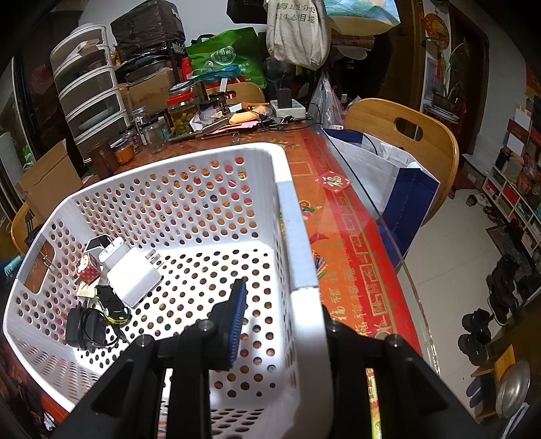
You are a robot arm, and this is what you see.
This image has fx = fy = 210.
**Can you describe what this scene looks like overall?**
A white container with many small holes sits on a patterned red tabletop, with some electronic items and cables inside it. Behind it, the table is crowded with jars, bags and other household things. Wooden chairs stand around the table, and a tiled floor with shoes on it is visible to the right.

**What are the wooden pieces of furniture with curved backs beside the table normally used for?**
Sitting on

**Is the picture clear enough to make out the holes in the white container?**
Yes, they are clearly visible

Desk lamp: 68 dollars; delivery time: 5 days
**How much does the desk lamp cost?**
68 dollars

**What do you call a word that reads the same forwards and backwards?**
A palindrome

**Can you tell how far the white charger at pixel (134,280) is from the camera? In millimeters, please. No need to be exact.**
190 mm

